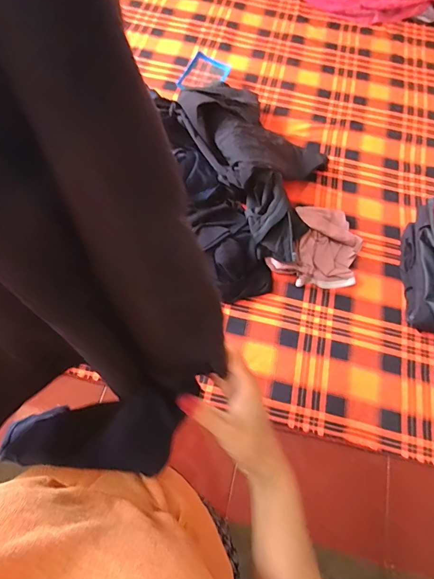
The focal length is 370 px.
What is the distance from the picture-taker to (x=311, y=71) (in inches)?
47.10

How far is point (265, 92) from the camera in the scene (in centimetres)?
114.5

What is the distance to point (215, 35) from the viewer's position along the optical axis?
123.3 centimetres

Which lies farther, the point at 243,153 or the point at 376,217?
the point at 376,217

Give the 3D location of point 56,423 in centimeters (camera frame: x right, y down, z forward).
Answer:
(-19.5, 16.3, 45.4)

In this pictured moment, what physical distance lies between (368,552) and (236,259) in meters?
0.641

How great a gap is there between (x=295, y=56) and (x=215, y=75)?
0.292m

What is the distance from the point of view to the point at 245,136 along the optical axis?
0.893m

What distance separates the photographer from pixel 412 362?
840mm

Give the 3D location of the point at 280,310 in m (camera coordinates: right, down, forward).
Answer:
(0.148, 0.049, 0.869)

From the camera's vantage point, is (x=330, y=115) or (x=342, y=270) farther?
(x=330, y=115)

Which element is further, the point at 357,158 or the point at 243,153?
the point at 357,158

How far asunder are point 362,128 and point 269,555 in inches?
44.70

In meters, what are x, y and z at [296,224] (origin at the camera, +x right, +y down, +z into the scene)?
(0.183, -0.149, 0.853)

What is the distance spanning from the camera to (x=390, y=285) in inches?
36.10

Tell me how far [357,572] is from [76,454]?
128.2 cm

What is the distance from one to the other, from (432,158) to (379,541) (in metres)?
0.982

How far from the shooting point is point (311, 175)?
103.7 centimetres

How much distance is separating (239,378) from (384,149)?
0.988 meters

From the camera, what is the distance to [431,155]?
109.1 cm

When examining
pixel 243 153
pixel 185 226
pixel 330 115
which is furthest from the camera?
pixel 330 115

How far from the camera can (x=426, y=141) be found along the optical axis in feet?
3.652

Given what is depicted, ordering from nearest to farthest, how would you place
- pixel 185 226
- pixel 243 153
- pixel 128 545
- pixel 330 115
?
1. pixel 185 226
2. pixel 128 545
3. pixel 243 153
4. pixel 330 115
